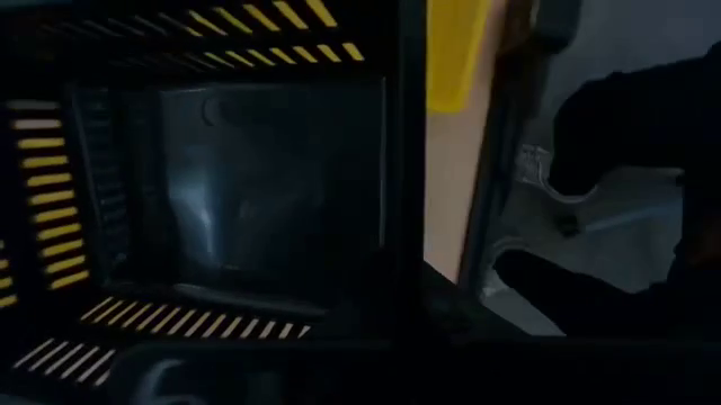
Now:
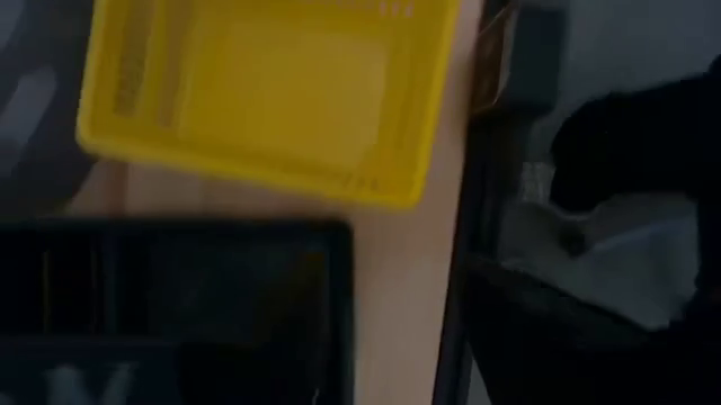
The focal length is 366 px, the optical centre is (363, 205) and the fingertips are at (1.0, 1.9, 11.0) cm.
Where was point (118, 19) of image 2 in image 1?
out of view
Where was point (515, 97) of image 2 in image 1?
[541, 30]
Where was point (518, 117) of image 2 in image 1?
[538, 59]
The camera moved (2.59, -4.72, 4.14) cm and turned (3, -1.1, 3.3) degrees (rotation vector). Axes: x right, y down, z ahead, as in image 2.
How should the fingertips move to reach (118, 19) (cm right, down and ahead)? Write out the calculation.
In image 1: out of view, so can't triangulate
Depth by eye ≈ 17.2 cm
Right of the camera ≈ -11.7 cm
Down from the camera ≈ -8.9 cm
Offset = (right, down, depth) − fingertips = (-11.7, -8.9, 17.2) − (1.0, 1.9, 11.0) = (-12.7, -10.8, 6.2) cm
Is that point where the fingertips would close? no
